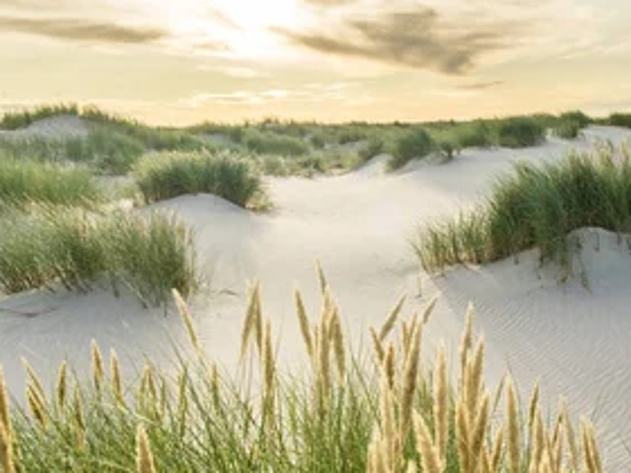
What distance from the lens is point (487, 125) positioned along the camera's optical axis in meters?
20.0

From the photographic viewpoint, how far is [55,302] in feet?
19.8

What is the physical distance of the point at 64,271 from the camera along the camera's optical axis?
611cm

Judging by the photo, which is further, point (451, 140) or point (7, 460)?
point (451, 140)

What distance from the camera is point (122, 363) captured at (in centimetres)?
472

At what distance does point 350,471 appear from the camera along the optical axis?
68.6 inches

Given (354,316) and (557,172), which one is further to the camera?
(557,172)

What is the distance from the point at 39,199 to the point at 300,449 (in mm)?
8007

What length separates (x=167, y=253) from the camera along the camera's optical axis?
605 centimetres

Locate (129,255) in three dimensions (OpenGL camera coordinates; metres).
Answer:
(-1.47, -0.18, -6.03)

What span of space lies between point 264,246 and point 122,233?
2493 mm

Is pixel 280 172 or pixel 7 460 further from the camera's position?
pixel 280 172

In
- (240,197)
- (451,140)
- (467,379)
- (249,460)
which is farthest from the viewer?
(451,140)

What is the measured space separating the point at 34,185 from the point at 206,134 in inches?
835

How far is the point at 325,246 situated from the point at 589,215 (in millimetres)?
3258

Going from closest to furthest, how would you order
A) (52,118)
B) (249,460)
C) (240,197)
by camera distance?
(249,460) → (240,197) → (52,118)

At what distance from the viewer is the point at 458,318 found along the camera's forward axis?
215 inches

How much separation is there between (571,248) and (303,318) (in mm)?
4721

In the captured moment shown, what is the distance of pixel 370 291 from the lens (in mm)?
6490

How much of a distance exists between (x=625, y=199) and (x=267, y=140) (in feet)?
70.6

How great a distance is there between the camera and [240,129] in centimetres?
3126

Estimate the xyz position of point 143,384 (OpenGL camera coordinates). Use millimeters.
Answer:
(-471, -420, -2021)

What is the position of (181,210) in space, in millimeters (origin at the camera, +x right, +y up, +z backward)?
(-1846, 334, -10536)
